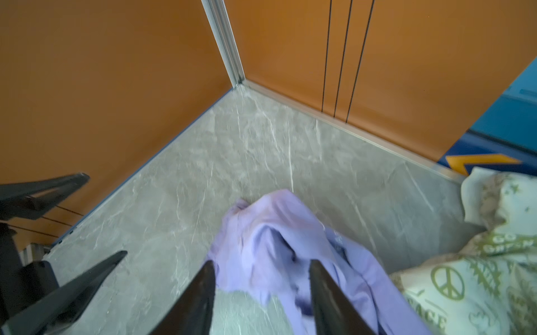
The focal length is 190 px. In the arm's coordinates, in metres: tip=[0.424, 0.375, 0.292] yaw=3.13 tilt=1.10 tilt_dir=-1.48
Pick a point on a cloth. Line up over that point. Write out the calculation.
Cloth: pixel (470, 291)
Where the gripper would land: (292, 294)
Error right in the image ≈ 0.195 m
Error up in the image ≈ -0.005 m
Image right, in the arm's axes = (cos(yaw), sin(yaw)) = (cos(3.13), sin(3.13)) = (-1.000, 0.012)
Image up, in the arm's axes = (-sin(yaw), cos(yaw)) = (-0.012, -1.000)
Move = error right · image right + error up · image up = 0.195 · (-1.000, 0.012) + (-0.005) · (-0.012, -1.000) = (-0.195, 0.007) m
Target = tip + move = (0.424, 0.375) + (-0.195, 0.007) = (0.229, 0.382) m
Length of the move = √((-0.195)² + 0.007²) = 0.195 m
Lined up already (within 0.02 m)? 0.195 ≥ 0.02, so no
